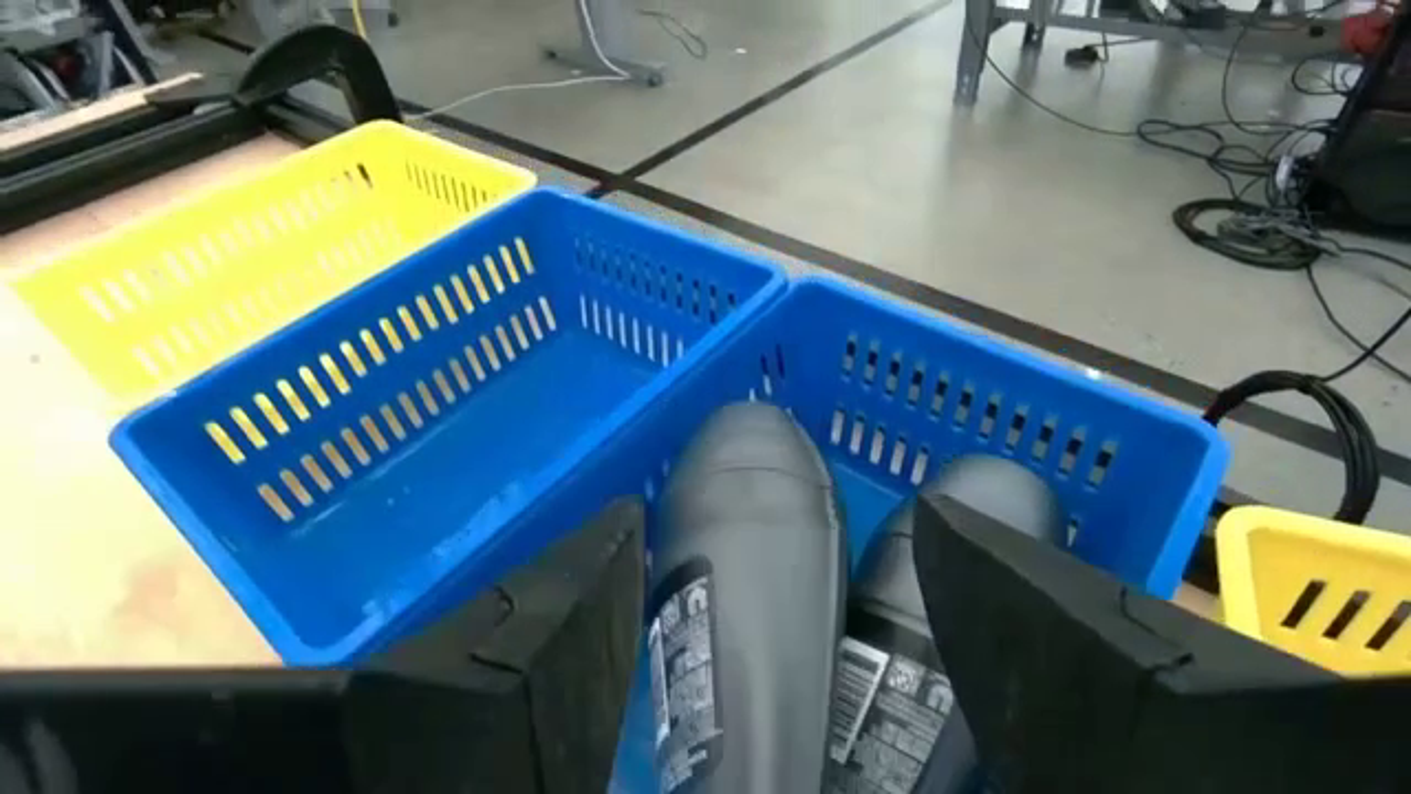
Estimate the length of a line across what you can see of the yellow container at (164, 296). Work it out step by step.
True span ≈ 15.5 cm
Opposite edges: (69, 346), (463, 149)
Span in the image = sqrt((463 - 69)^2 + (346 - 149)^2) = 441 px
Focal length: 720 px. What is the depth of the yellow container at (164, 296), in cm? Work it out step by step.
Distance from the camera = focal length * true span / span in the image = 720 * 15.5 / 441 = 25.3 cm
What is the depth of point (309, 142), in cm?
44.6
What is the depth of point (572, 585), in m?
0.073
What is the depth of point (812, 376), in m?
0.214
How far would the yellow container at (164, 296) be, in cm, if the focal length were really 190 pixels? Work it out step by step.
Distance from the camera = focal length * true span / span in the image = 190 * 15.5 / 441 = 6.7 cm
